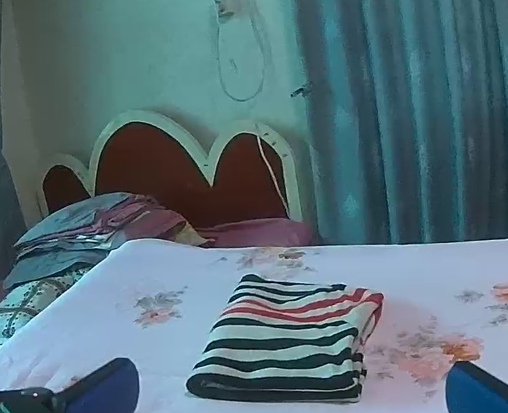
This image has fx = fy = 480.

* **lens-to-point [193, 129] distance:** 2.19 m.
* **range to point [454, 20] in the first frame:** 1.64 m.
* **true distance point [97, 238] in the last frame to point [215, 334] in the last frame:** 1.17 m.
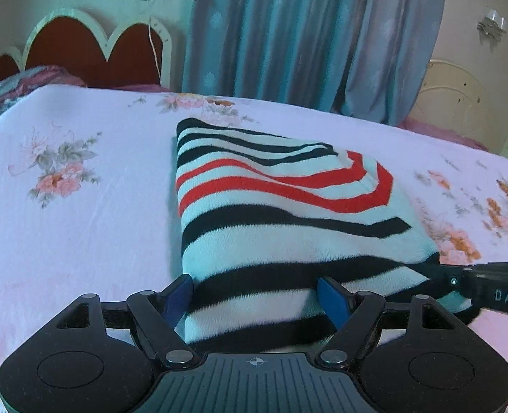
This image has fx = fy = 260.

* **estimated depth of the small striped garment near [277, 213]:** 0.18 m.
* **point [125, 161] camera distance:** 0.27 m.
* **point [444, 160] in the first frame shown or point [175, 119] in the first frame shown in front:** Point [444, 160] in the first frame shown.
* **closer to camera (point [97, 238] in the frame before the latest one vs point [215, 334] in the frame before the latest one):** Point [215, 334] in the frame before the latest one.
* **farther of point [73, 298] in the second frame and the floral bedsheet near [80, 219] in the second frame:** The floral bedsheet near [80, 219] in the second frame.
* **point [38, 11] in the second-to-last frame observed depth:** 2.31 m.
